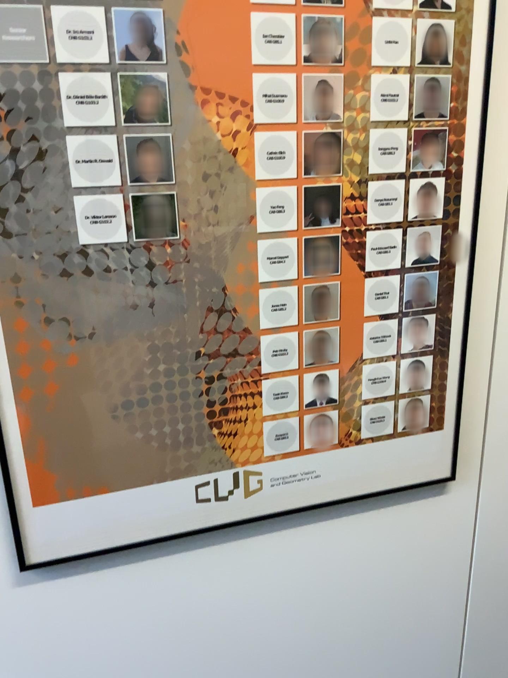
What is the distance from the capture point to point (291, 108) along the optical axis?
945 millimetres

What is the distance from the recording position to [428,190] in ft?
3.49

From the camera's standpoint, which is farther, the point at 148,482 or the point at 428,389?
the point at 428,389

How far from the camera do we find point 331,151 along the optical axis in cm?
98

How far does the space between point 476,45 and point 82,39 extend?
0.68 m

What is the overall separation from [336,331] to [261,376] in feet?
0.55

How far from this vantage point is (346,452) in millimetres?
1172

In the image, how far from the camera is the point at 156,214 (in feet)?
3.04

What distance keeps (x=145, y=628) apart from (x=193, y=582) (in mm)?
134

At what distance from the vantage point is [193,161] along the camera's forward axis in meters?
0.92

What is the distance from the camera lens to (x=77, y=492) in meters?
1.02

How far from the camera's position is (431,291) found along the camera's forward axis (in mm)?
1127

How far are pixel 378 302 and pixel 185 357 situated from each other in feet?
1.28

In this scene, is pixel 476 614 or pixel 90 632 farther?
pixel 476 614

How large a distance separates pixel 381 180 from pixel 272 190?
0.21 meters

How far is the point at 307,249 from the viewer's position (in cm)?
102

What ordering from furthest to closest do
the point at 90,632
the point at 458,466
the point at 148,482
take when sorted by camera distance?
1. the point at 458,466
2. the point at 90,632
3. the point at 148,482

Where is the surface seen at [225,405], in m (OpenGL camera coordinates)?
(-0.05, -0.14, -1.06)

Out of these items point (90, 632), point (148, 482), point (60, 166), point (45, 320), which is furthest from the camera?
point (90, 632)

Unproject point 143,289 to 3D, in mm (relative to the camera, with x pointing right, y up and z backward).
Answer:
(-186, 72, -955)

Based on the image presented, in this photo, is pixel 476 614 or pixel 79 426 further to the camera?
pixel 476 614

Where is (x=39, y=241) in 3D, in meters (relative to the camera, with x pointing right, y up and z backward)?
(-0.34, 0.14, -0.89)

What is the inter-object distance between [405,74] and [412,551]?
1.03m
